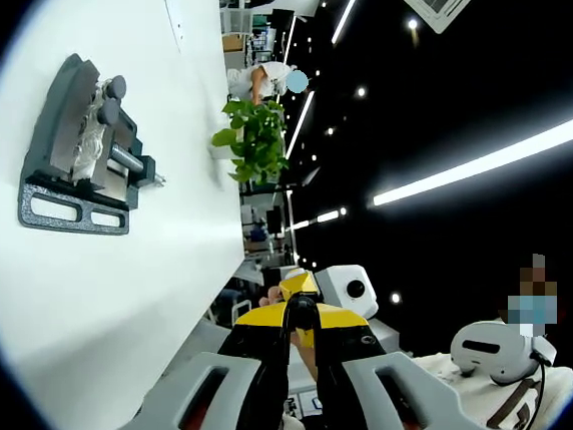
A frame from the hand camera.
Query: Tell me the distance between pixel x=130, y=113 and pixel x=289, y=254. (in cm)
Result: 571.6 centimetres.
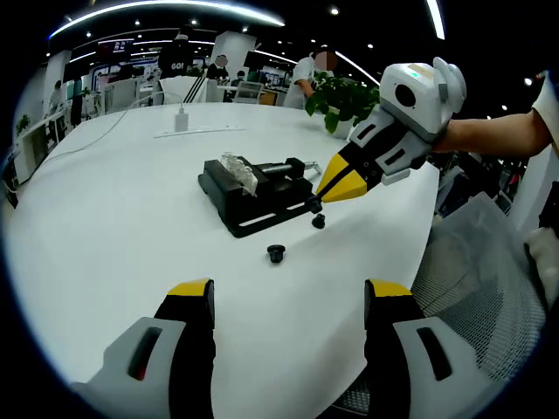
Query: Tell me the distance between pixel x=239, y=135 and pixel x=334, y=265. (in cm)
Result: 42.9 centimetres.
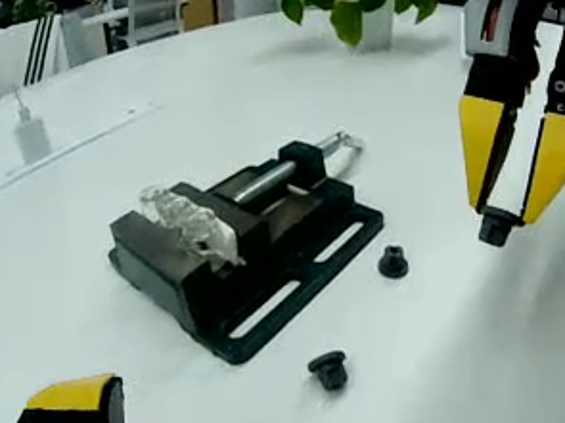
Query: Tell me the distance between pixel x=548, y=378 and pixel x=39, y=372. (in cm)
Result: 27.9 centimetres.
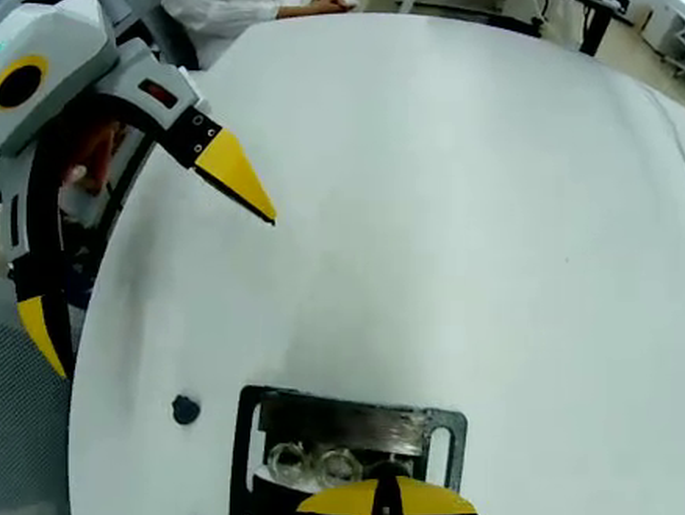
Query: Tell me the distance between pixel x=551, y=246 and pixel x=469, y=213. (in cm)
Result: 6.6 centimetres.
